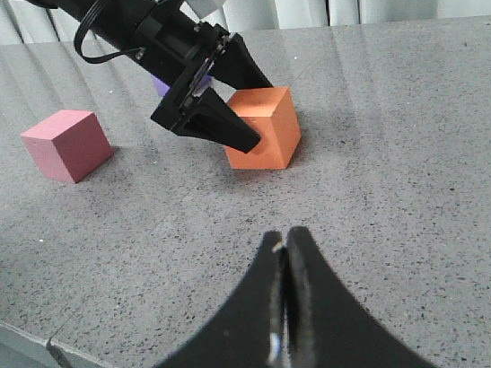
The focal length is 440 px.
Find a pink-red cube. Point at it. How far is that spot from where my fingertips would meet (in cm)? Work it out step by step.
Where the fingertips would meet: pixel (295, 263), depth ~ 11.7 cm
Pink-red cube: pixel (66, 144), depth ~ 47.8 cm
Ahead = object depth - fingertip depth = 47.8 - 11.7 = 36.1 cm
Right of the fingertips ~ -23.6 cm
Down from the fingertips ~ -3.0 cm
Distance = sqrt(ahead**2 + right**2 + down**2) = sqrt(36.1**2 + (-23.6)**2 + (-3.0)**2) = 43.2 cm
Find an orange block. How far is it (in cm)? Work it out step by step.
Position in the image: (266, 108)
Edges: (263, 88), (263, 168)
Apparent size = 168 - 88 = 80 px
Actual size ~ 8.1 cm
Distance from the camera = focal length * actual size / apparent size = 440 * 8.1 / 80 = 44.5 cm
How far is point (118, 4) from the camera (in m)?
0.371
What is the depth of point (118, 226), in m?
0.412
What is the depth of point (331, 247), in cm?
33.0
